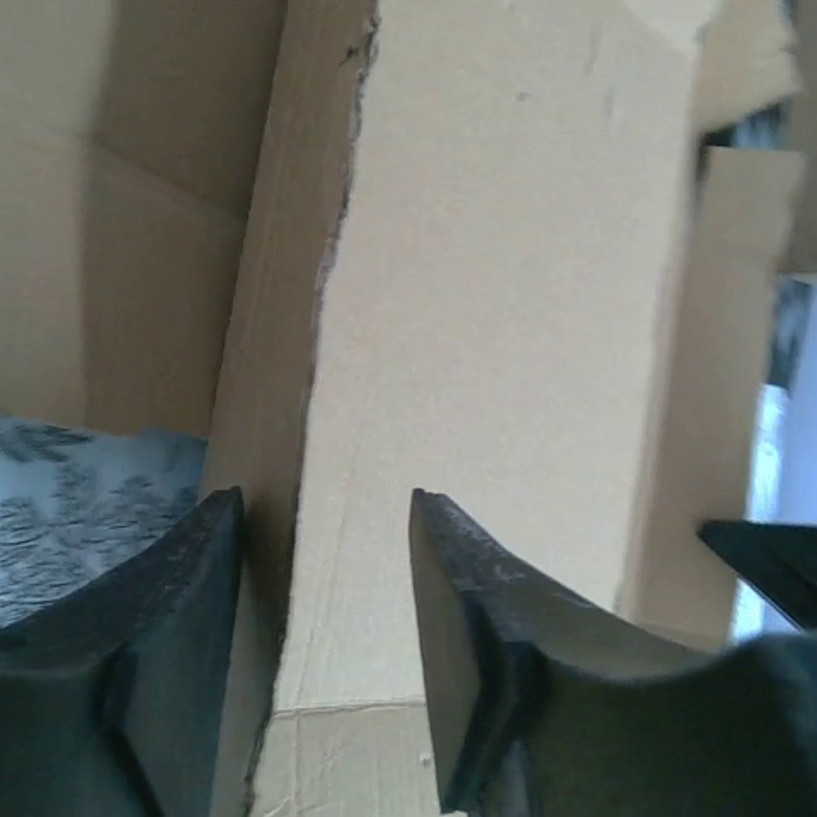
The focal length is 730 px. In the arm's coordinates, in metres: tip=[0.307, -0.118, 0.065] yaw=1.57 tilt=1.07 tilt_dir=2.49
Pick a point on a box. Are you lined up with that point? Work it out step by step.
Box: pixel (470, 310)
Spot straight below the gripper: (164, 472)
Offset right in the picture ≈ 0.115 m
Offset up in the picture ≈ 0.044 m
Picture right, in the arm's axes = (cos(yaw), sin(yaw)) = (cos(1.57), sin(1.57)) = (0.001, 1.000)
Picture up, in the arm's axes = (-sin(yaw), cos(yaw)) = (-1.000, 0.001)
Move = offset right · picture right + offset up · picture up = 0.115 · (0.001, 1.000) + 0.044 · (-1.000, 0.001) = (-0.044, 0.115) m
Target = tip + move = (0.307, -0.118) + (-0.044, 0.115) = (0.263, -0.003) m
Length of the move = √((-0.044)² + 0.115²) = 0.123 m
Lined up (within 0.02 m)? 0.123 ≥ 0.02, so no
